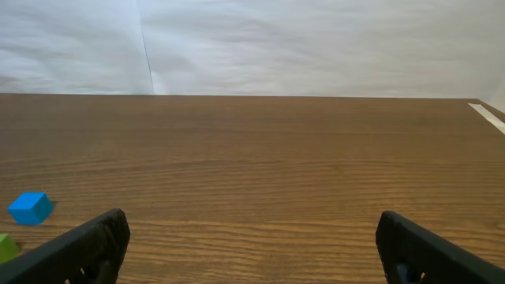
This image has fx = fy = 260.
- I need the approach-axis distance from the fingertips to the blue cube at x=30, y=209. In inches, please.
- 5.7 in
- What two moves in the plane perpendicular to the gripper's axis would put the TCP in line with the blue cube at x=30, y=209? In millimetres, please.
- 255 mm left, then 130 mm down
